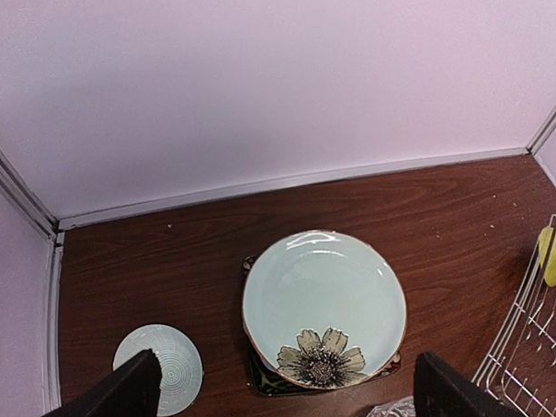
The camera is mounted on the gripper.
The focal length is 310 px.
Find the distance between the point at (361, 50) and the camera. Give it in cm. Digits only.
37.5

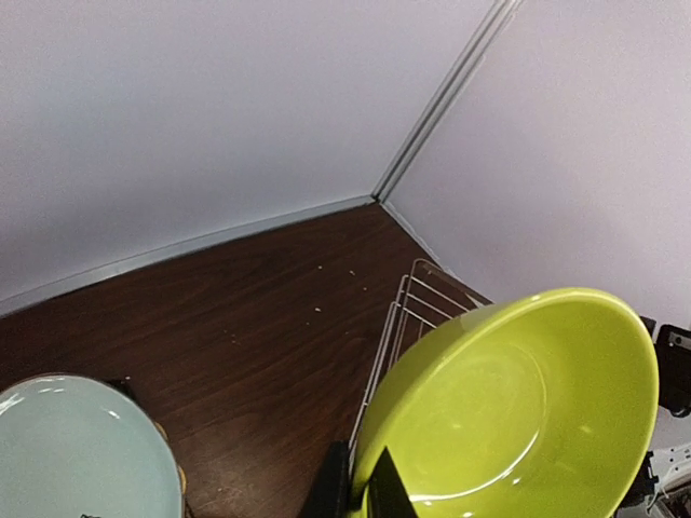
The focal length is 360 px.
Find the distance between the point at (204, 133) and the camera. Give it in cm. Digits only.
38.9

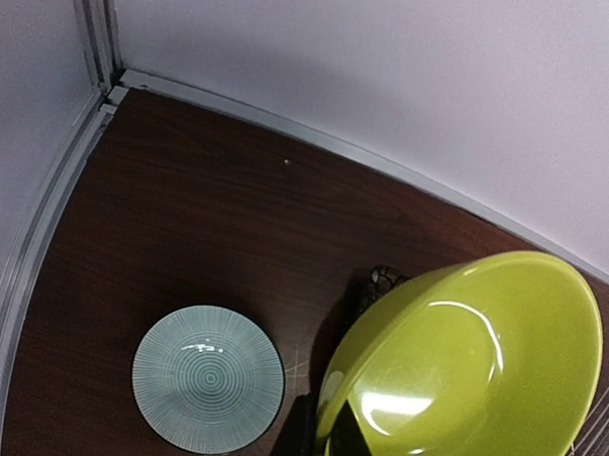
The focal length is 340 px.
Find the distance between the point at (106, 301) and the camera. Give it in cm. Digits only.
26.0

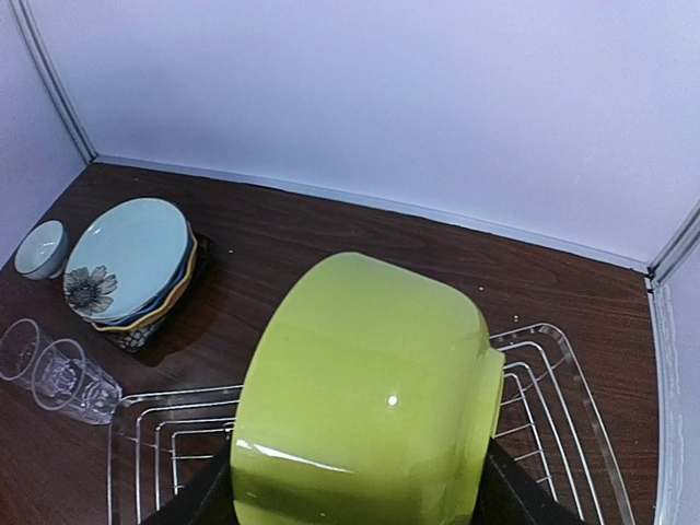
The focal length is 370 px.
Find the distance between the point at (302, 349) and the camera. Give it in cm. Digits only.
8.2

